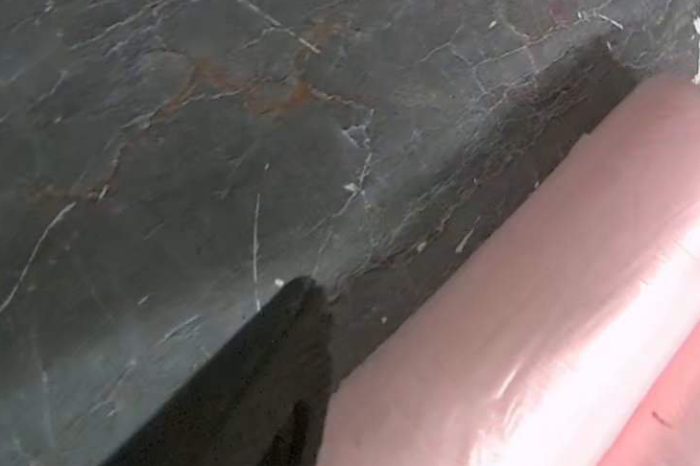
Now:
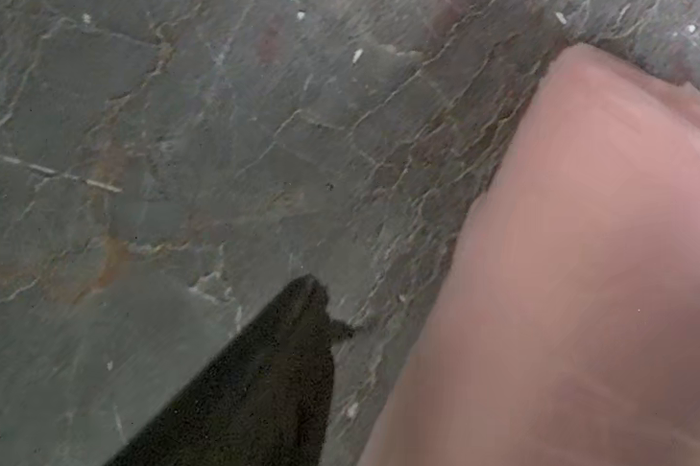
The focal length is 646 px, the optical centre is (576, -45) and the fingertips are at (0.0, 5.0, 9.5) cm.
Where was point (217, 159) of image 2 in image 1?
[389, 54]
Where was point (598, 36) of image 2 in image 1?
[626, 63]
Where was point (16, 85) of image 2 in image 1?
out of view
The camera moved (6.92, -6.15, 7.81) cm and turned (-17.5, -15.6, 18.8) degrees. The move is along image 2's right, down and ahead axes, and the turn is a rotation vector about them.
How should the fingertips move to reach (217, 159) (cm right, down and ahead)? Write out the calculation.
Match in image 1: (389, 54)
Lens distortion: small
With the camera's turn undone = (389, 54) rotated by (17.5, 15.6, -18.8) degrees = (577, -118)
Parallax in x = 577 - 217 = 360 px
Pixels from centre = 577 - 576 = 1 px
Depth = (focal length * move right - pixels from centre * move ahead) / parallax = (646 * 6.92 - 1 * 7.81) / 360 = (4470.32 - 7.81) / 360 = 4462.51 / 360 = 12.4 cm
Right of the camera ≈ -6.9 cm
Down from the camera ≈ 3.7 cm
Offset = (right, down, depth) - fingertips = (-6.9, 3.7, 12.4) - (0.0, 5.0, 9.5) = (-6.9, -1.3, 2.9) cm
If I closed now, would that point be between the fingertips? no
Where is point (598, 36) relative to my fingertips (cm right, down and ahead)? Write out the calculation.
Match in image 1: (626, 63)
Lens distortion: small
With the camera's turn undone = (626, 63) rotated by (17.5, 15.6, -18.8) degrees = (811, -187)
Parallax in y = -187 - 36 = -223 px
Pixels from centre = -187 - (-45) = -142 px
Depth = (focal length * move down - pixels from centre * move ahead) / parallax = (646 * (-6.15) - (-142) * 7.81) / (-223) = (-3972.9 - (-1109.02)) / (-223) = -2863.88 / (-223) = 12.8 cm
Right of the camera = (x - centre x) * depth / focal length = (598 - 576) * 12.8 / 646 = 0.4 cm
Down from the camera = (y - centre y) * depth / focal length = (36 - (-45)) * 12.8 / 646 = 1.6 cm
Offset = (right, down, depth) - fingertips = (0.4, 1.6, 12.8) - (0.0, 5.0, 9.5) = (0.4, -3.4, 3.3) cm
If I closed now, would that point be between the fingertips? no
